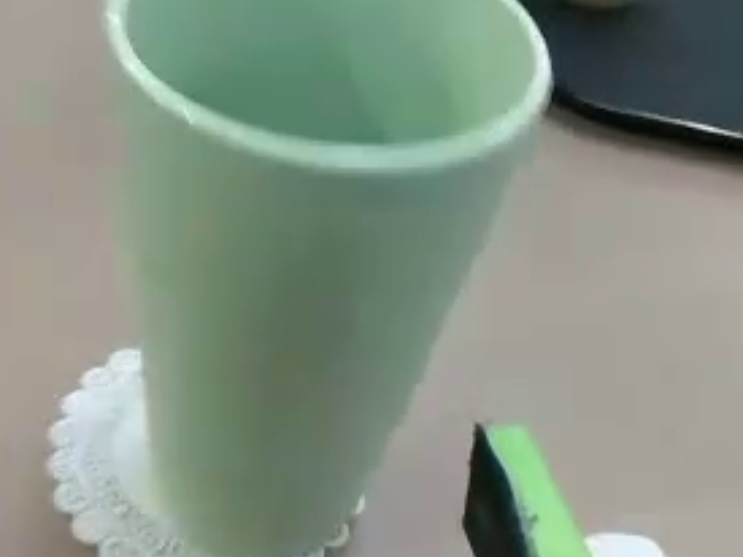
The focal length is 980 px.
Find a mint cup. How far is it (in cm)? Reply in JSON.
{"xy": [312, 231], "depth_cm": 17.0}
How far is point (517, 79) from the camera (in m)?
0.198
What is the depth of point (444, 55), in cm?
22.2
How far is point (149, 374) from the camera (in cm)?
24.0
